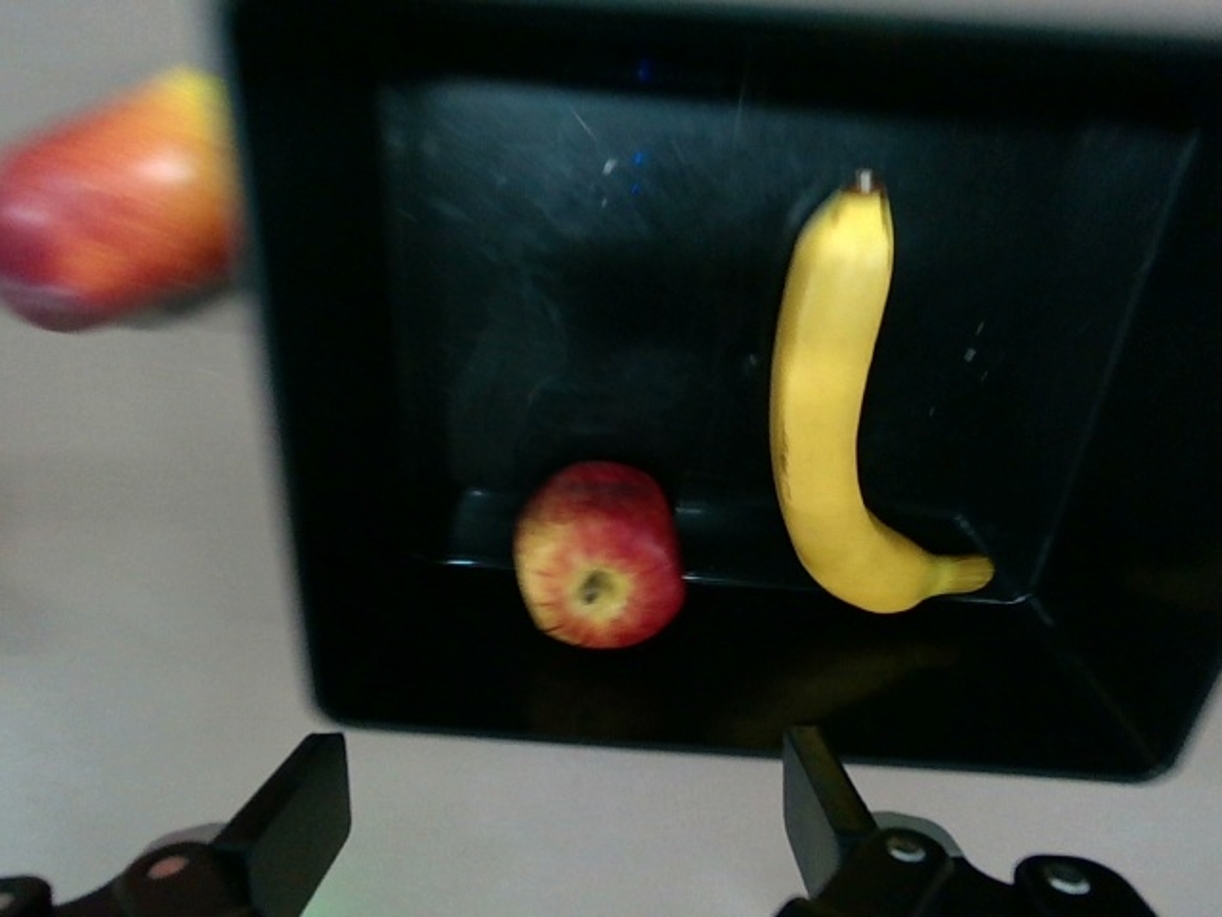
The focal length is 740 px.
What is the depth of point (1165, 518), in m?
0.280
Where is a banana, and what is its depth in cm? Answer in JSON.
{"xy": [837, 281], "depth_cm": 26.5}
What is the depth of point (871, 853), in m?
0.104
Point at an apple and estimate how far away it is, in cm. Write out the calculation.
Pixel: (596, 543)
Edge pixels: (582, 462), (610, 649)
Size in the image = sqrt((610 - 582)**2 + (649 - 462)**2) = 189 px
Real size ~ 7.8 cm
Depth = focal length * real size / size in the image = 740 * 7.8 / 189 = 30.5 cm
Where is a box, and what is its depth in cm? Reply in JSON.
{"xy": [527, 211], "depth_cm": 28.9}
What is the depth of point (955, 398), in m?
0.317
